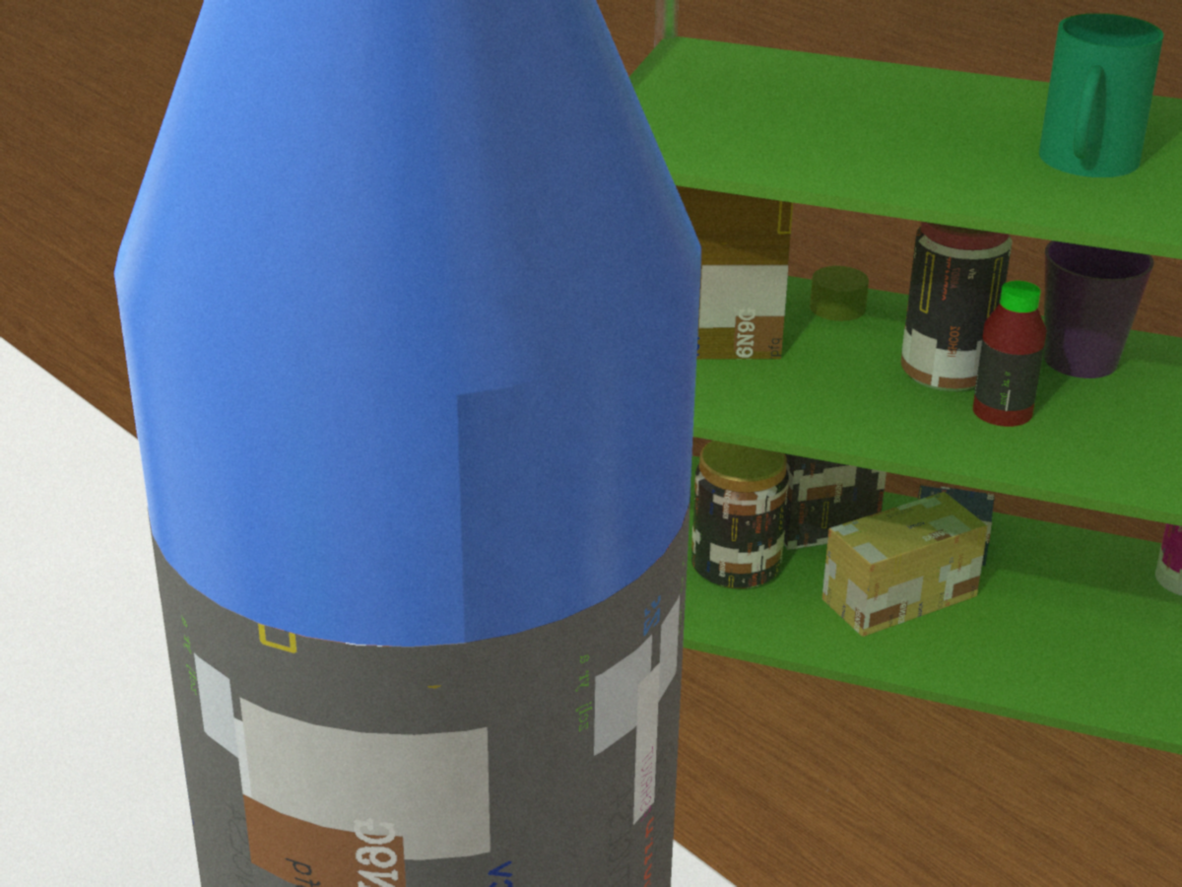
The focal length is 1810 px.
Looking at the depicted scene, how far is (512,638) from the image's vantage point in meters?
0.227

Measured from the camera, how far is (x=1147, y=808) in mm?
1431

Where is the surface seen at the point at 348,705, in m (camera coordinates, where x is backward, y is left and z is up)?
(-0.231, 0.031, -0.033)

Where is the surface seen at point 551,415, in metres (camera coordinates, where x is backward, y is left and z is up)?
(-0.213, 0.005, 0.003)

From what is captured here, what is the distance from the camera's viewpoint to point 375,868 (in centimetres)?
24.5

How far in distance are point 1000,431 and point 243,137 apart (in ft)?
4.334

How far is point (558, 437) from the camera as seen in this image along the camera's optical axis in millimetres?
215

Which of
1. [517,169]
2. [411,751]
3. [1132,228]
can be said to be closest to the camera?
[517,169]

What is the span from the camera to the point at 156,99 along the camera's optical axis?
105.19 inches

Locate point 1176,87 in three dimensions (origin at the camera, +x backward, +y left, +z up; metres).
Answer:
(-2.764, -0.892, 0.542)

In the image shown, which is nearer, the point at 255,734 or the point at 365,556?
the point at 365,556

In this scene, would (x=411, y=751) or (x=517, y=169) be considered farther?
(x=411, y=751)

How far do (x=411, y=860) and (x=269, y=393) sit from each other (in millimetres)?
73

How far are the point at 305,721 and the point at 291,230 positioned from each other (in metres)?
0.067

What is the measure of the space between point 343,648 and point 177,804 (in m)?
0.207

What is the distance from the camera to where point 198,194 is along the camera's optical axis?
211 millimetres

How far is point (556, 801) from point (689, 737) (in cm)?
126.7

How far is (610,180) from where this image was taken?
0.215m

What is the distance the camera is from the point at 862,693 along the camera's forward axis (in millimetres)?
1546

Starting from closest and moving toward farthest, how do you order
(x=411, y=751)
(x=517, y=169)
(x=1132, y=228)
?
(x=517, y=169), (x=411, y=751), (x=1132, y=228)

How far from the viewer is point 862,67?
1.559 meters

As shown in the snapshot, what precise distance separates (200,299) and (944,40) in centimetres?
285.4
